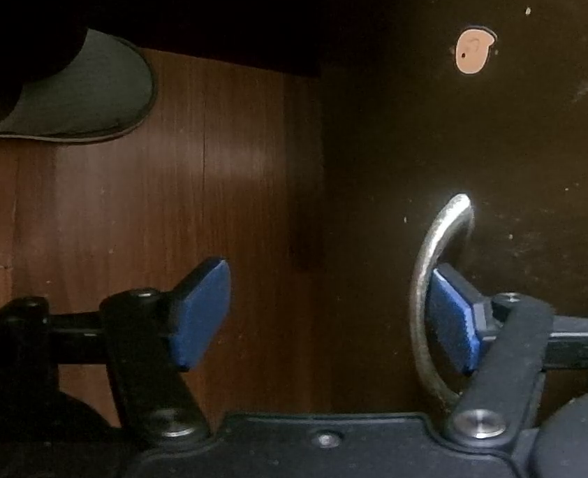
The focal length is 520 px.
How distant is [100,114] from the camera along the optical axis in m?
0.418

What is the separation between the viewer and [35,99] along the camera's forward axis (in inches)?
14.66

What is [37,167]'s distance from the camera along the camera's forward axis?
16.77 inches

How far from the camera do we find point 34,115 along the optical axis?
380 millimetres

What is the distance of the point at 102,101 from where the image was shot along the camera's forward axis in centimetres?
41.4

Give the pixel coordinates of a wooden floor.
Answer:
(10, 222)
